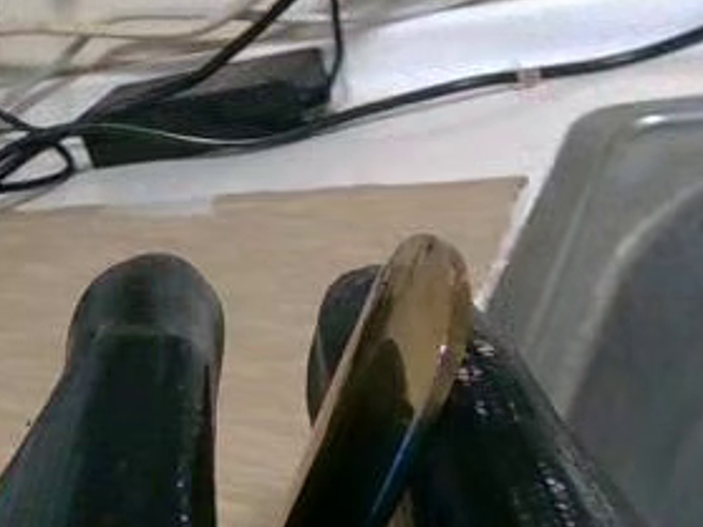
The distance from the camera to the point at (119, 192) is 51.0 cm.
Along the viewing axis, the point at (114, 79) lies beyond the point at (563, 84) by 11.3 cm.
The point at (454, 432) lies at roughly 7.2 cm from the camera.
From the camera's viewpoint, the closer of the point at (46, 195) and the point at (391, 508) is the point at (391, 508).
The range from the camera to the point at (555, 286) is 33.0 cm.
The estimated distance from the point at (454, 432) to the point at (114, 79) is 55.1 cm.
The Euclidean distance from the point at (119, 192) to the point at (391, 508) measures 46.0 cm.
